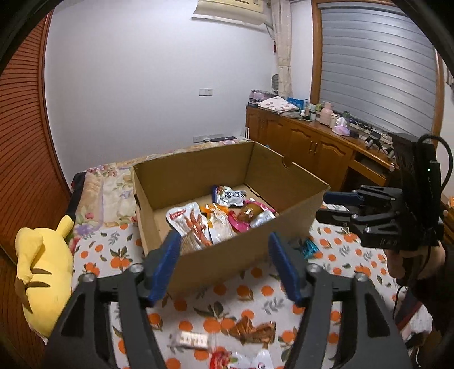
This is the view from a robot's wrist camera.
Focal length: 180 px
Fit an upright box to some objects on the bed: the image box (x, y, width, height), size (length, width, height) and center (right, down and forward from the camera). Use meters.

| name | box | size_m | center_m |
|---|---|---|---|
| brown snack wrapper | [237, 203, 27, 20] | [0.050, 0.033, 0.035] | [0.046, 0.067, 0.364] |

